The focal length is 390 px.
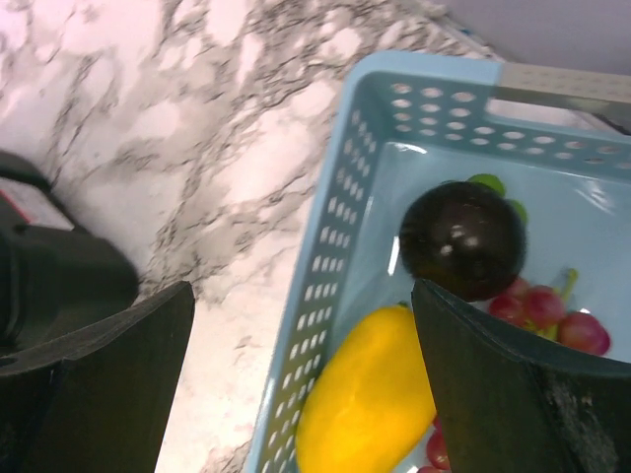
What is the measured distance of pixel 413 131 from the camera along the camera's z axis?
0.23 meters

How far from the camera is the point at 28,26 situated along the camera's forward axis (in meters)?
0.34

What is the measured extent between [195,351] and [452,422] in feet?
0.70

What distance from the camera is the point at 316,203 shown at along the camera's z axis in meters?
0.18

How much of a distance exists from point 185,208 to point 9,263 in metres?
0.12

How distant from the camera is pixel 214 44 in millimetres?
294

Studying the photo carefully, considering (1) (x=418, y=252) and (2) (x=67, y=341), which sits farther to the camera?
(1) (x=418, y=252)

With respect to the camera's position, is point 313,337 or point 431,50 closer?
point 313,337

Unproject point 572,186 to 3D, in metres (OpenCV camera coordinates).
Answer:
(0.149, -0.030, 0.224)

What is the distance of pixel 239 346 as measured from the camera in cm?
27.0

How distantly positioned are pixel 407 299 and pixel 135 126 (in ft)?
0.81

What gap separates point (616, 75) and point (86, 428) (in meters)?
0.21

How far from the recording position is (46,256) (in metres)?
0.20

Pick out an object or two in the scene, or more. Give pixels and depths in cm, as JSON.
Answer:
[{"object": "dark fruit", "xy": [461, 238], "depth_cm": 17.5}]

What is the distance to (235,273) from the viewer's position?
0.902ft

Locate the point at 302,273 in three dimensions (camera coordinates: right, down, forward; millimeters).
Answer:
(-7, 16, 177)

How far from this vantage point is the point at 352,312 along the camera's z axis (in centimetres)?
25.0

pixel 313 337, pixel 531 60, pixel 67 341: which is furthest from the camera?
pixel 531 60
